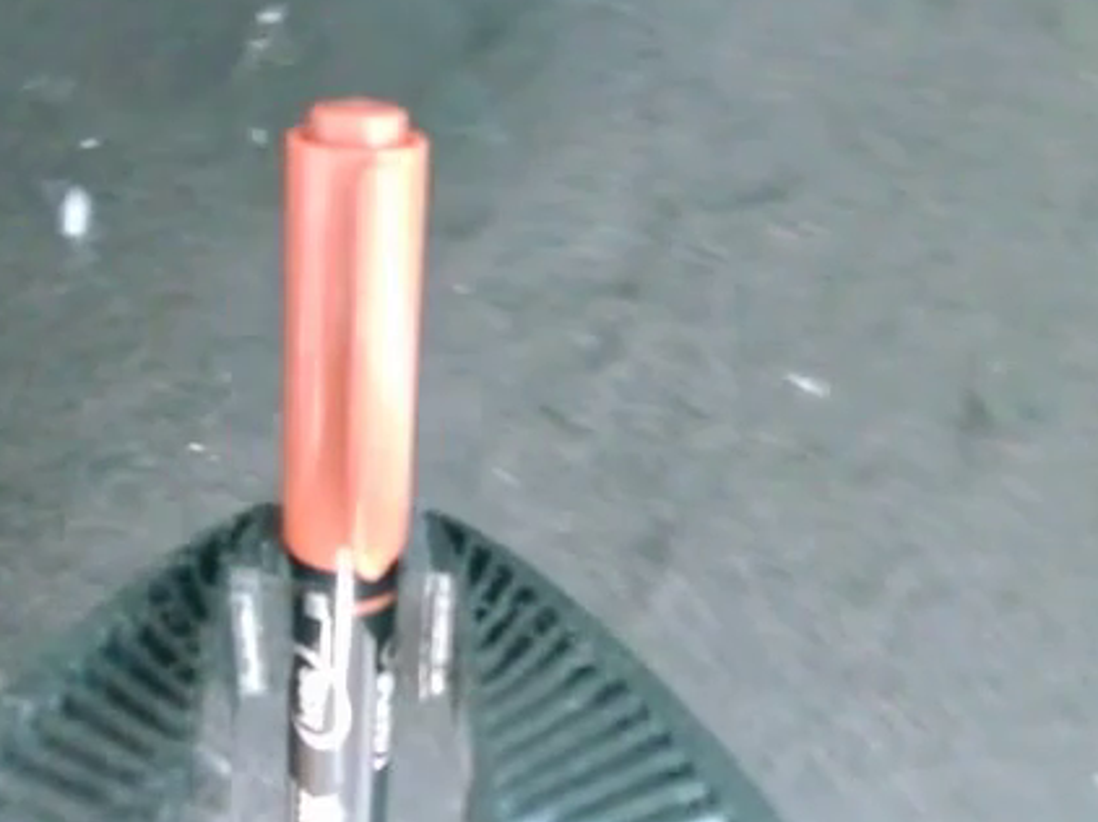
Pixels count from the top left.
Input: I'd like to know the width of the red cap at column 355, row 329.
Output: 1.4 cm
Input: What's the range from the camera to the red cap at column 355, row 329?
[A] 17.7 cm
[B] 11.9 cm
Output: [B] 11.9 cm
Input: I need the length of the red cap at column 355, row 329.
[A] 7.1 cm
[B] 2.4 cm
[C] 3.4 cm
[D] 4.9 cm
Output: [D] 4.9 cm
